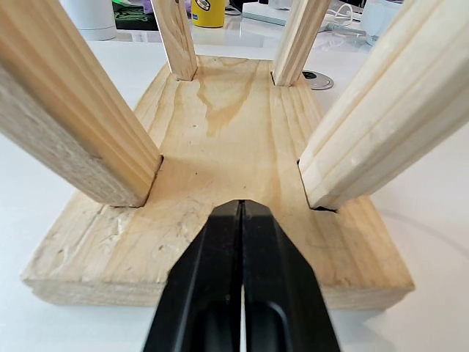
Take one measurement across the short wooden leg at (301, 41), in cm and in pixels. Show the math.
True size ≈ 2.8 cm
Opposite edges: (284, 34), (311, 46)
Apparent size = sqrt((311 - 284)^2 + (46 - 34)^2) = 30 px
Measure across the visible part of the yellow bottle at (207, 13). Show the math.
True size ≈ 6.7 cm
Opposite edges: (192, 13), (223, 13)
Apparent size = 223 - 192 = 31 px
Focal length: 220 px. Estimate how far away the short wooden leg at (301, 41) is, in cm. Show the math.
Distance = focal length * true size / apparent size = 220 * 2.8 / 30 = 20.5 cm
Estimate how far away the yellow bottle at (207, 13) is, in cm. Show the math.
Distance = focal length * true size / apparent size = 220 * 6.7 / 31 = 47.5 cm
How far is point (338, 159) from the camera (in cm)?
9.7
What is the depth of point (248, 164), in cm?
13.6
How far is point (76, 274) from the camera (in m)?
0.09
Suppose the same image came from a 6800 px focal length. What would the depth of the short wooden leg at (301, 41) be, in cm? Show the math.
Distance = focal length * true size / apparent size = 6800 * 2.8 / 30 = 634.7 cm
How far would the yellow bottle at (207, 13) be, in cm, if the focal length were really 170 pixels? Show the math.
Distance = focal length * true size / apparent size = 170 * 6.7 / 31 = 36.7 cm
